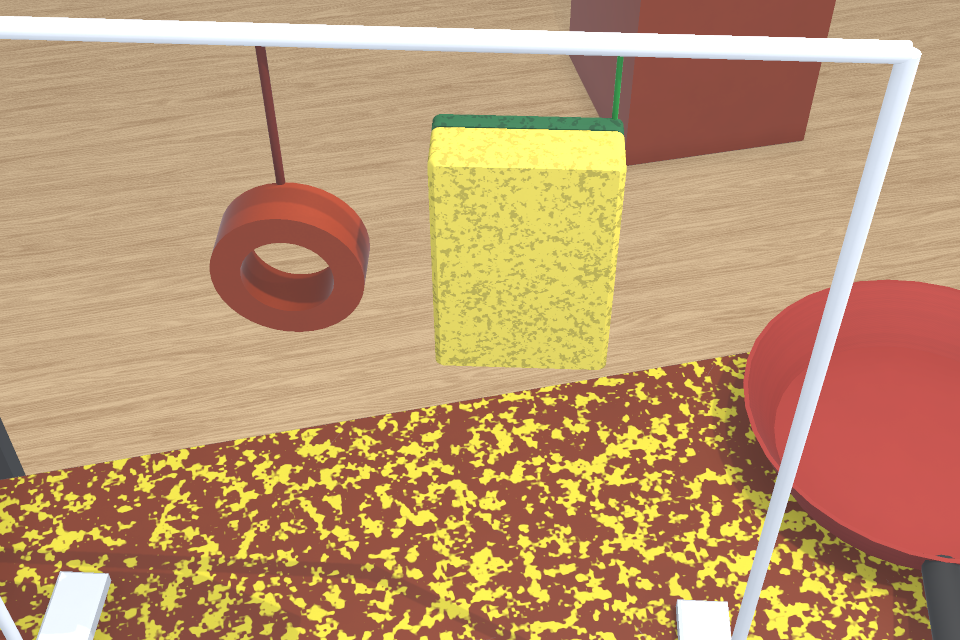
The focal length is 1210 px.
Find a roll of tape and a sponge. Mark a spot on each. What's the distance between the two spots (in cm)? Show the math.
Roll of tape: pixel (300, 226), depth ≈ 39.6 cm
Sponge: pixel (524, 238), depth ≈ 38.7 cm
Gap in the image plane ≈ 7.3 cm
Depth gap = 39.6 - 38.7 = 0.9 cm
Distance = √(gap in the image plane² + depth gap²) = √(7.3² + 0.9²) = 7.4 cm
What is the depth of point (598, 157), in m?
0.367
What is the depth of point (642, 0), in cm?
213.2
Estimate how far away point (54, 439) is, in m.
1.912
